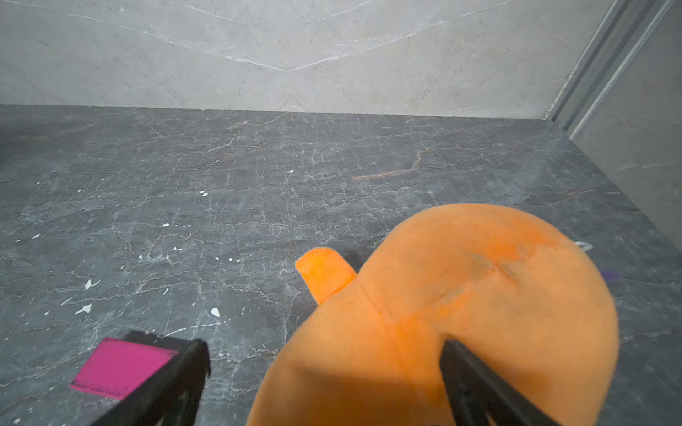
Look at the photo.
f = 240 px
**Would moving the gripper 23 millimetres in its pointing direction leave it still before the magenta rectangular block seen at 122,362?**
Yes.

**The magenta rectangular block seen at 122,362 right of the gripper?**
No.

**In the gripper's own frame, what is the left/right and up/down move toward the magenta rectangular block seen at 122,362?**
Left 135 millimetres and down 62 millimetres.

